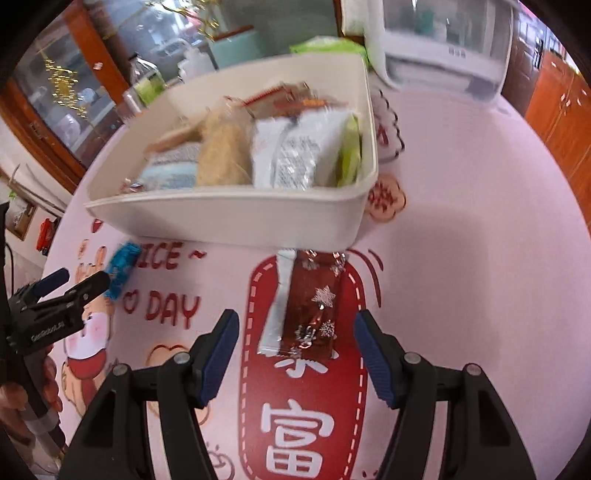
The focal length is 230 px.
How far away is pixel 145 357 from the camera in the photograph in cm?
17.4

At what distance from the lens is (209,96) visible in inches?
10.89

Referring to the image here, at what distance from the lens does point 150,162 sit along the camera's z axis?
0.782 ft

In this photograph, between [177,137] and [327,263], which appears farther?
[177,137]

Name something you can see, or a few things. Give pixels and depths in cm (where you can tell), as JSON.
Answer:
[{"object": "green tissue pack", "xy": [325, 46]}, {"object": "white appliance", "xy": [443, 37]}, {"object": "white bin", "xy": [229, 218], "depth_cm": 14.8}]

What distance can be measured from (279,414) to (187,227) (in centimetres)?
17.0

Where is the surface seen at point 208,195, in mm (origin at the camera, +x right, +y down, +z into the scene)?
(-51, -34, 121)

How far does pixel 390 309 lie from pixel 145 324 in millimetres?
234

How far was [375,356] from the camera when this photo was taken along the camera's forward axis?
3.36 inches

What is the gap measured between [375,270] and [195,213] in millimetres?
144

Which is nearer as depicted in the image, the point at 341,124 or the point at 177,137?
the point at 341,124

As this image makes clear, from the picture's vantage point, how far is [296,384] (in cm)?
14.8

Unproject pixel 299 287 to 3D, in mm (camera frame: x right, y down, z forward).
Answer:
(2, 24, 163)

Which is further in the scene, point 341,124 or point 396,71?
point 396,71

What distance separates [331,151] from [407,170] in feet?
0.388

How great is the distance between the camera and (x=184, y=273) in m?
0.205

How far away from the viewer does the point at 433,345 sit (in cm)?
14.0

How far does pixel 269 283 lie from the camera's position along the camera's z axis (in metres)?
0.186
